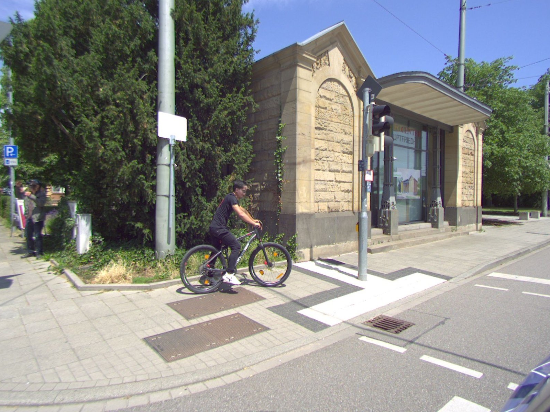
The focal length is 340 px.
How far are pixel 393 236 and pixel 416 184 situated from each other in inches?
123

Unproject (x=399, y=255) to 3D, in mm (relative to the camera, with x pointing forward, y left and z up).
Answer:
(8376, -3029, -1166)

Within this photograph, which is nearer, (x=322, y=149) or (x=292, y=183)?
(x=292, y=183)

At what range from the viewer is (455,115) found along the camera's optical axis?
40.4 ft

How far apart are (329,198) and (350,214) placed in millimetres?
918

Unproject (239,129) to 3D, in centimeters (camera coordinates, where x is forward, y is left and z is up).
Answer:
(746, 78, 161)

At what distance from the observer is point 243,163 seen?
23.4 feet

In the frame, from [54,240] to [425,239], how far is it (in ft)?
33.4

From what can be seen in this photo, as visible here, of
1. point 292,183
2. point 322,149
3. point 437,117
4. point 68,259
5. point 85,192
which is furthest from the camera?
point 437,117

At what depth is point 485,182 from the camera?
738 inches

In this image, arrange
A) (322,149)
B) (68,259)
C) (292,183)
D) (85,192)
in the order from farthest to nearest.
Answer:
1. (322,149)
2. (292,183)
3. (85,192)
4. (68,259)

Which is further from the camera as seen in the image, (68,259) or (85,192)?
(85,192)

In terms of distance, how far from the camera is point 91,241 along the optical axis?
6374 millimetres

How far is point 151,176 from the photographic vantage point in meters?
6.44

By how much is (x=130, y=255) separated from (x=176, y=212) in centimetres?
126

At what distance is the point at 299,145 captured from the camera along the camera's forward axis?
731 cm

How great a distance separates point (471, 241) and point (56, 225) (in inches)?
461

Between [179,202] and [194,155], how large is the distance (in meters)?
0.99

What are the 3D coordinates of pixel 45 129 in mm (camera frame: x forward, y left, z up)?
(7022, 4792, 1540)

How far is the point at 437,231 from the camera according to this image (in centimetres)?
1206

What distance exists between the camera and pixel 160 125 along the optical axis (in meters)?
6.07

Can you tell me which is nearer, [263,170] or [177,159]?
[177,159]

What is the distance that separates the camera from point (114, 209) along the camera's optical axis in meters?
6.83
